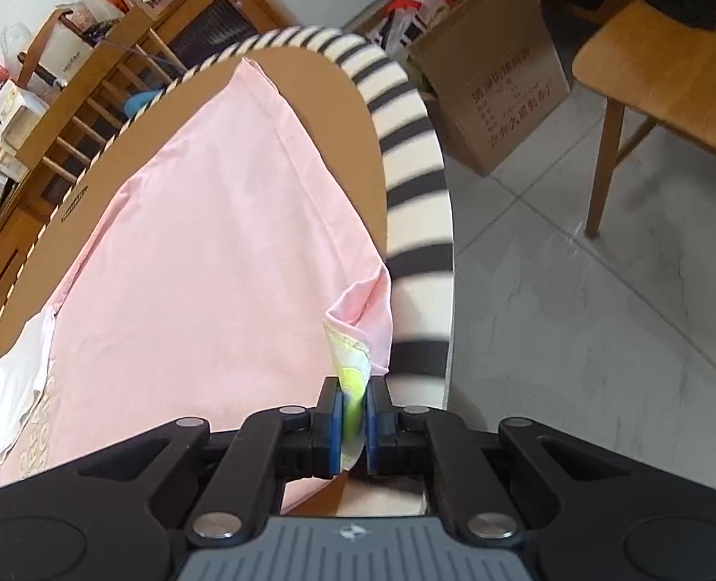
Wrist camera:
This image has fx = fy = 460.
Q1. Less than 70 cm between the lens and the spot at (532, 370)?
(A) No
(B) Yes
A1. (A) No

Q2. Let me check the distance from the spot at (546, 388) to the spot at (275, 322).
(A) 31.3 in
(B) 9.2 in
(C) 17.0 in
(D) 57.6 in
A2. (A) 31.3 in

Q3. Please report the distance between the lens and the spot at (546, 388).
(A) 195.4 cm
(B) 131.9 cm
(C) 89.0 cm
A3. (C) 89.0 cm

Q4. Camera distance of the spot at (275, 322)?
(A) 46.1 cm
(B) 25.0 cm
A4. (B) 25.0 cm

